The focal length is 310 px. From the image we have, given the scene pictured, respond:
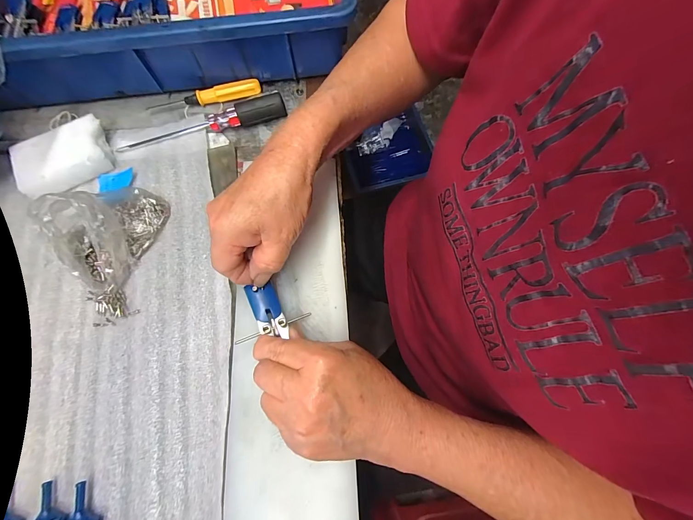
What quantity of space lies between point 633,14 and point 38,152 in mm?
447

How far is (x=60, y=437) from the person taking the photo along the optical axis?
23.3 cm

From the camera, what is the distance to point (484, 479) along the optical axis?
191 mm

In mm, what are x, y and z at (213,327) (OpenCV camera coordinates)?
(-111, 56, 258)

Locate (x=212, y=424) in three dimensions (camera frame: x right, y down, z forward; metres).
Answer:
(-0.101, 0.124, 0.233)

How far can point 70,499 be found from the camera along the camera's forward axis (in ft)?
0.711

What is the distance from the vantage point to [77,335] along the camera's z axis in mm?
258

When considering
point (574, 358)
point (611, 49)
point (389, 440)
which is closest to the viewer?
point (611, 49)

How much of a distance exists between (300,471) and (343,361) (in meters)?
0.090

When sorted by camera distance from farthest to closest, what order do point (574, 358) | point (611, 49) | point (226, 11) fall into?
point (226, 11)
point (574, 358)
point (611, 49)

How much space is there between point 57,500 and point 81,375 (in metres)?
0.083

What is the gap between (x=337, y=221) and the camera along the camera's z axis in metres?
0.291

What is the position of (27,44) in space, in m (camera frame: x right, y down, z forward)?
(-0.282, -0.190, 0.274)

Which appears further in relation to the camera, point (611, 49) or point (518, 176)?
point (518, 176)

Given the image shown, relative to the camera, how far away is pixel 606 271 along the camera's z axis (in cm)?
14.0

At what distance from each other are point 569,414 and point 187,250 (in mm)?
306

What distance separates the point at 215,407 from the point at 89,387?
4.08 inches

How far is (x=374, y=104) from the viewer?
24.6 centimetres

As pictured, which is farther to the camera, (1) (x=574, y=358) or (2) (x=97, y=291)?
(2) (x=97, y=291)

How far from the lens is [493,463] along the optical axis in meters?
0.192

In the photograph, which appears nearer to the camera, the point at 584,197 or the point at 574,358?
the point at 584,197

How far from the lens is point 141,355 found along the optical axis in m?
0.252

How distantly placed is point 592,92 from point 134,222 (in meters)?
0.335
